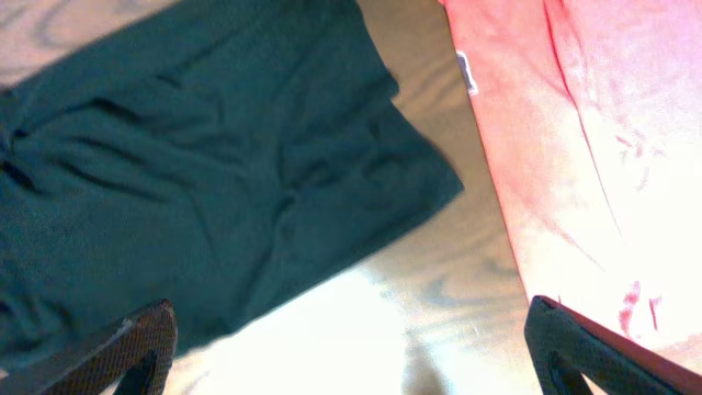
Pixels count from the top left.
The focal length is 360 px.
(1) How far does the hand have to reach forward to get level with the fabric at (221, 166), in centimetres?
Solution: 31.6
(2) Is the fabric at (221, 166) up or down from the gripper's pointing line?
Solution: down
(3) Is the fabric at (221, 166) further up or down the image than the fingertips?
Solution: up
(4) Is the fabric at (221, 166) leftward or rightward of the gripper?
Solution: left
